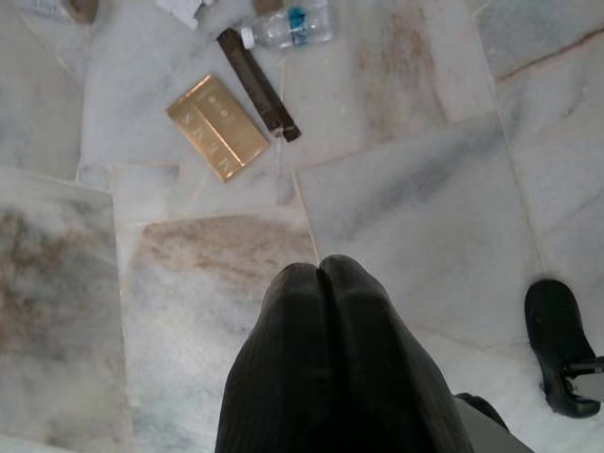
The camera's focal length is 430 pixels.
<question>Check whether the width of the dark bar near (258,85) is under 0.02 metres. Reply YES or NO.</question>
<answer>NO</answer>
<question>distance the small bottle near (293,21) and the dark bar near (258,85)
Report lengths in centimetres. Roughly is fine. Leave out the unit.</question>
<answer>10</answer>
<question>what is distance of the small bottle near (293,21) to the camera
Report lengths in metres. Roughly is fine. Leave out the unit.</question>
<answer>0.61</answer>
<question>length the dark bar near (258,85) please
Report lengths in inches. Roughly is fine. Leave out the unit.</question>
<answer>7</answer>
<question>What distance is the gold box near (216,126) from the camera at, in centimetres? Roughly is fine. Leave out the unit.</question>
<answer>64</answer>
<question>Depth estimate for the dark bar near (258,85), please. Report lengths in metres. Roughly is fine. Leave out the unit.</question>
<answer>0.62</answer>
